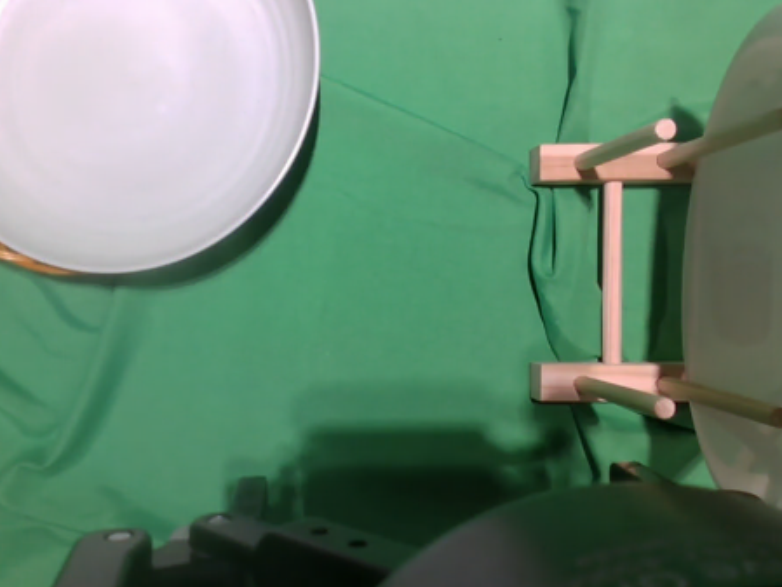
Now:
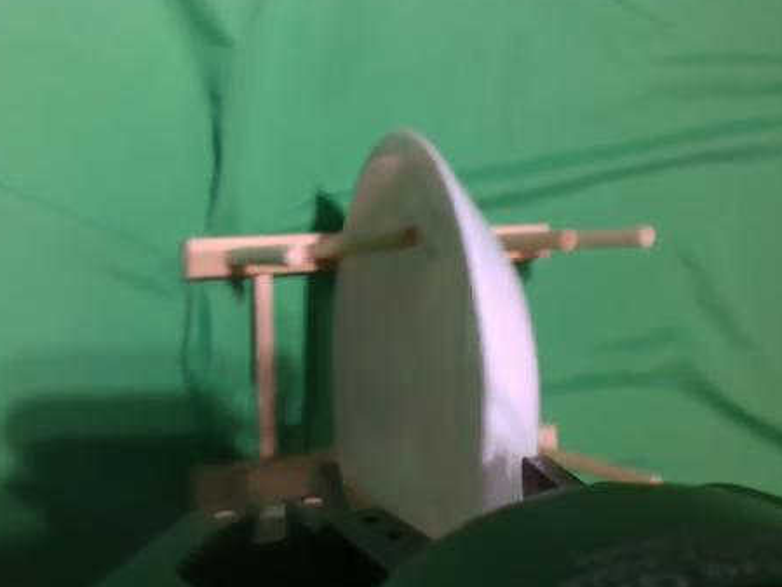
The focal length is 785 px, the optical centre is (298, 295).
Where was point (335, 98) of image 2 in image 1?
[695, 10]
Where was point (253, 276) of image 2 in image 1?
[602, 183]
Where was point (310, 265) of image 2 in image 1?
[663, 172]
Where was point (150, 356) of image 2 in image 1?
[499, 257]
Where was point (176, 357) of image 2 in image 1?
[523, 263]
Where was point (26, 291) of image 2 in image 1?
[394, 194]
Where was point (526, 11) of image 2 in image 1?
out of view
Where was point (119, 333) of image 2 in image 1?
[471, 234]
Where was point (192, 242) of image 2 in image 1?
[543, 148]
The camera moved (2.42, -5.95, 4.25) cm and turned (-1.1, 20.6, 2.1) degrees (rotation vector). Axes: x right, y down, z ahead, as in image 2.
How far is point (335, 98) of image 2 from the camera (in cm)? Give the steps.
Match in image 1: (695, 10)
Lens distortion: small
Corrected for the turn = (695, 10) rotated by (1.1, -20.6, -2.1) degrees = (376, 14)
Shift in y = 14 - 98 = -84 px
Pixels from centre = 14 - 295 = -281 px
Depth = (focal length * move down - pixels from centre * move ahead) / shift = (785 * (-5.95) - (-281) * 4.25) / (-84) = (-4670.75 - (-1194.25)) / (-84) = -3476.5 / (-84) = 41.4 cm
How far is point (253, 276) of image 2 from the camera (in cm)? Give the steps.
Match in image 1: (602, 183)
Lens distortion: small
Corrected for the turn = (602, 183) rotated by (1.1, -20.6, -2.1) degrees = (302, 170)
Shift in y = 170 - 276 = -106 px
Pixels from centre = 170 - 295 = -125 px
Depth = (focal length * move down - pixels from centre * move ahead) / shift = (785 * (-5.95) - (-125) * 4.25) / (-106) = (-4670.75 - (-531.25)) / (-106) = -4139.5 / (-106) = 39.1 cm
